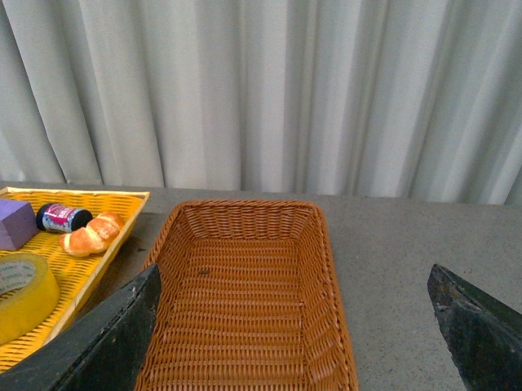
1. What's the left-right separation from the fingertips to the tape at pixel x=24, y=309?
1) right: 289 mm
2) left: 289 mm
2
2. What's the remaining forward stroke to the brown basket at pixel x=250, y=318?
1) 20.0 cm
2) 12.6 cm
1
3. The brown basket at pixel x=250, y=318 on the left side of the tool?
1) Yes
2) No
1
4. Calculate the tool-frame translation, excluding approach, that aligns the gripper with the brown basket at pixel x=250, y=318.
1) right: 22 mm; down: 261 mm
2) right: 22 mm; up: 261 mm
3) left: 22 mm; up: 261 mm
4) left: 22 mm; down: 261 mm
4
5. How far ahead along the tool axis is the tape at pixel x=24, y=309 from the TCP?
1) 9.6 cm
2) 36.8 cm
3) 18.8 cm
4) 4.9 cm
3
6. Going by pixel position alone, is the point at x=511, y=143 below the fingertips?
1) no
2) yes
1
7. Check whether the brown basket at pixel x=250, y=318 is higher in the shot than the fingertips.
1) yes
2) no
2
